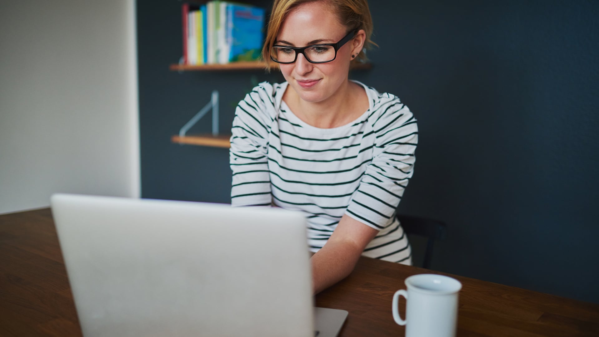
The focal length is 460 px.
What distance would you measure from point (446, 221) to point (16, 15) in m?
2.67

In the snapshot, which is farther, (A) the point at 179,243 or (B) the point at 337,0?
(B) the point at 337,0

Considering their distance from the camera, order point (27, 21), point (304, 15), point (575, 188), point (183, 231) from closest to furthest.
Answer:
point (183, 231), point (304, 15), point (575, 188), point (27, 21)

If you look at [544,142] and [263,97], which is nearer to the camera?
[263,97]

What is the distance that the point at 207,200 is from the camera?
300 centimetres

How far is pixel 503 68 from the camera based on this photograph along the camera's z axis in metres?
1.77

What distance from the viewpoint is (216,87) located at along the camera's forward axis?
2.84 metres

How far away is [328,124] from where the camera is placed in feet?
4.45

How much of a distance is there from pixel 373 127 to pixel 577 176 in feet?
2.93

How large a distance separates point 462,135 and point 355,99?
0.74 meters

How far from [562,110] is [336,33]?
0.99 metres

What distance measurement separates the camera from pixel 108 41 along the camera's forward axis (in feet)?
10.3

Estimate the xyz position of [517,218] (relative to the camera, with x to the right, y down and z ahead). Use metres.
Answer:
(0.86, 0.20, 1.81)

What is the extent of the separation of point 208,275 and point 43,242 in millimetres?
843

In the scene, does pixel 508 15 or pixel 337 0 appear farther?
pixel 508 15

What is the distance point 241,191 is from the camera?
1.29m

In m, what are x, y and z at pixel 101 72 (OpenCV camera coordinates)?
(-1.36, -0.66, 3.14)

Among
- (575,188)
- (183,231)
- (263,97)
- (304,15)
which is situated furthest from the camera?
(575,188)

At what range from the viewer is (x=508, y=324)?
76cm

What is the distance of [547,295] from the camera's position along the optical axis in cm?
88

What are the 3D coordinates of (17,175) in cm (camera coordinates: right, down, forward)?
(-175, 4, 283)

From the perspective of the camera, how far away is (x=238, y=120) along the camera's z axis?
1.39m

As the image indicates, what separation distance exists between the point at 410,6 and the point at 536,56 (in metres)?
0.57
